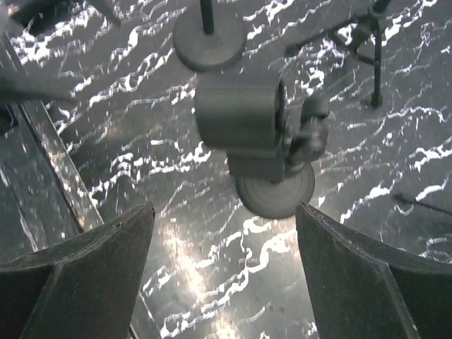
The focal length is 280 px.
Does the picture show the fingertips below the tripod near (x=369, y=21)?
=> Yes.
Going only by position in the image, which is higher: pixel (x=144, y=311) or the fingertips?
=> The fingertips are higher in the image.
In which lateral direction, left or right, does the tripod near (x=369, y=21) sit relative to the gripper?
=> From what I can see, right.
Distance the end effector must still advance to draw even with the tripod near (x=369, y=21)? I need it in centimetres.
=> 26.8 cm along the approach axis.
